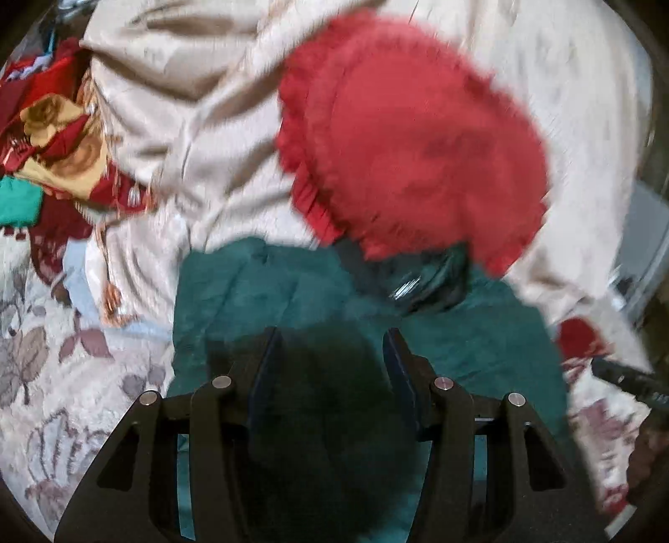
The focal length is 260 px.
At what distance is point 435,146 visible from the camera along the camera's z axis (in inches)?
9.36

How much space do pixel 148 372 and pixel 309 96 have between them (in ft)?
1.04

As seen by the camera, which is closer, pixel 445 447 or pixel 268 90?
pixel 445 447

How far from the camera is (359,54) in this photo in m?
0.20

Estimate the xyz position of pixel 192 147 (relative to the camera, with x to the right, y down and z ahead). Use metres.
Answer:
(-0.168, -0.152, 0.250)

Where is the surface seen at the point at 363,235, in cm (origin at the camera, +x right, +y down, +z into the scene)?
(3.7, -4.6, 30.3)

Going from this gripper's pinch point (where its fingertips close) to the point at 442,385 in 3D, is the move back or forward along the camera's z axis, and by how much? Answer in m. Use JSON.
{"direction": "back", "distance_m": 0.055}

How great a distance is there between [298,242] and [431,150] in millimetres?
191

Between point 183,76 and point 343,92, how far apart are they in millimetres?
255

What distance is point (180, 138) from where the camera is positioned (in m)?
0.25

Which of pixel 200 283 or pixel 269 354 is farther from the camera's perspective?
pixel 200 283

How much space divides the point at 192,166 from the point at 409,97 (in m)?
0.26

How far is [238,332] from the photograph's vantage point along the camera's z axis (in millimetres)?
201

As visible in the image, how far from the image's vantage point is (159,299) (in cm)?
20.2

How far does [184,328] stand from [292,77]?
11.57 inches

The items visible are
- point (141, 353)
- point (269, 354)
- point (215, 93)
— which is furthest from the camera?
point (215, 93)

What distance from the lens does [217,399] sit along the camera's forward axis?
0.221ft

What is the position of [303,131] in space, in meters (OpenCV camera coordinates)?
(-0.032, -0.161, 0.258)

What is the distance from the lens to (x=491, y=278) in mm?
323

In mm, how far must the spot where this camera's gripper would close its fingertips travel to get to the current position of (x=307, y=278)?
142

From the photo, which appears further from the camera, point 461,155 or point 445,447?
point 461,155

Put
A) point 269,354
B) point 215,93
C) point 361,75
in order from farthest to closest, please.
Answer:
point 215,93 > point 361,75 > point 269,354

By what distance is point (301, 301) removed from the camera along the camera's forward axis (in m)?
0.25

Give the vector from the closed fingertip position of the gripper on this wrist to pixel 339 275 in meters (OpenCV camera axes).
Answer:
(0.009, -0.033, 0.153)

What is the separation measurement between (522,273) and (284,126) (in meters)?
0.46

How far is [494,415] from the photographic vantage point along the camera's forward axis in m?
0.06

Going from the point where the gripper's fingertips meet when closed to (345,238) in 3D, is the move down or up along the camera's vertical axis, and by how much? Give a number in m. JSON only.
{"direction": "up", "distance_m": 0.076}
